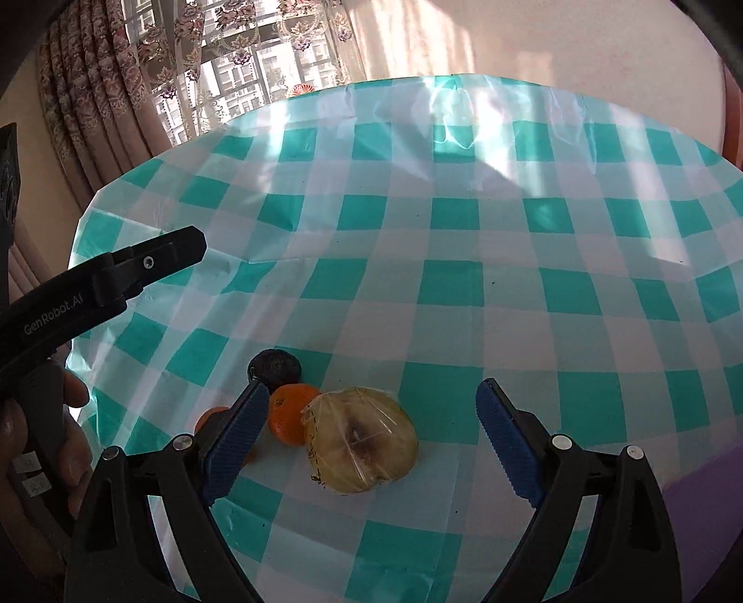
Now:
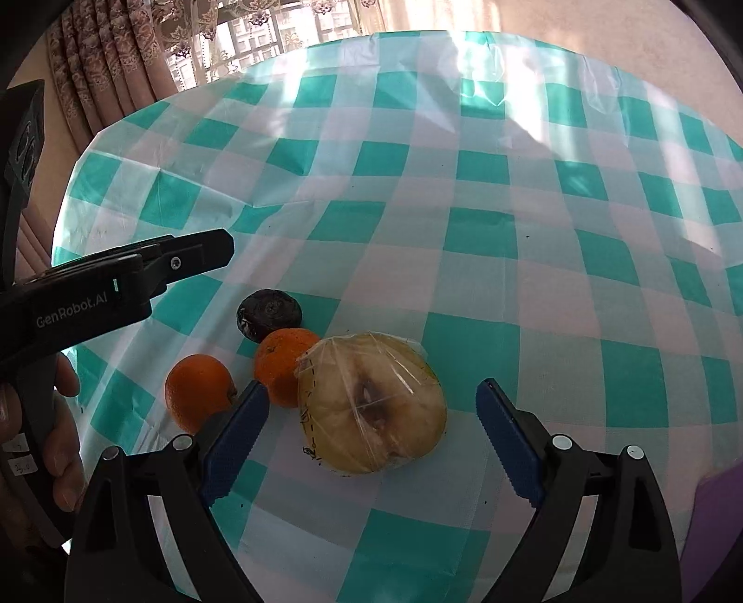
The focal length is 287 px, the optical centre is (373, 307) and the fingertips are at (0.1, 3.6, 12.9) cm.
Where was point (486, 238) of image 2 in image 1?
[456, 288]
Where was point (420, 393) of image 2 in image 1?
[396, 431]
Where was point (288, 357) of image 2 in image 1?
[294, 408]
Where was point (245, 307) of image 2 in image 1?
[254, 366]
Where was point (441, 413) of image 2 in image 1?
[414, 445]
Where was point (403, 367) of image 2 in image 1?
[382, 412]
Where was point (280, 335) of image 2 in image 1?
[286, 389]
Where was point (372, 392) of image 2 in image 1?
[360, 432]
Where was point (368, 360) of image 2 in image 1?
[356, 408]
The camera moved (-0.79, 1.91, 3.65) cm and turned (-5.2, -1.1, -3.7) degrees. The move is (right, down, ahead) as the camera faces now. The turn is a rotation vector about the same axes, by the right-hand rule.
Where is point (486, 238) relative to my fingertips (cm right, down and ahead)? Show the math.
Same point in image 1: (456, 288)
Lens distortion: too large to triangulate
Estimated depth ≈ 20.2 cm
Right of the camera ≈ 8.6 cm
Down from the camera ≈ -5.3 cm
From the fingertips = (right, down, depth) − fingertips = (8.6, -5.3, 20.2) − (0.1, 3.6, 12.9) = (8.5, -8.9, 7.3) cm
Is that point where the fingertips would close? no
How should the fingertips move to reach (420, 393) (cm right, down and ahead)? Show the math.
Same point in image 1: (396, 431)
Lens distortion: small
With the camera's turn undone = (396, 431) rotated by (5.2, 1.1, 3.7) degrees = (394, 403)
Shift in x = 394 − 420 = -26 px
Pixels from centre = 394 − 373 = 21 px
Depth = (focal length × move right − pixels from centre × move ahead) ÷ shift = (287 × (-0.79) − 21 × 3.65) ÷ (-26) = (-226.73 − 76.65) ÷ (-26) = -303.38 ÷ (-26) = 11.7 cm
Right of the camera = (x − centre x) × depth ÷ focal length = (420 − 373) × 11.7 ÷ 287 = 1.9 cm
Down from the camera = (y − centre y) × depth ÷ focal length = (393 − 307) × 11.7 ÷ 287 = 3.5 cm
From the fingertips = (right, down, depth) − fingertips = (1.9, 3.5, 11.7) − (0.1, 3.6, 12.9) = (1.8, -0.1, -1.2) cm
Is that point where the fingertips would close? yes
